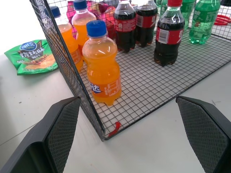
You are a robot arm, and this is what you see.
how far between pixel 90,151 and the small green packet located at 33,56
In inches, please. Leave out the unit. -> 14.6
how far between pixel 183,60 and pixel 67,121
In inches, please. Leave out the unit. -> 15.3
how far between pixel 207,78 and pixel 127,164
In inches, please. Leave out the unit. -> 10.5
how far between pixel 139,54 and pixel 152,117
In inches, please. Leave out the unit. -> 8.9
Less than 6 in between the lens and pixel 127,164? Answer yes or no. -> No
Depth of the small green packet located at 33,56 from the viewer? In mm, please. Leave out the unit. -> 446
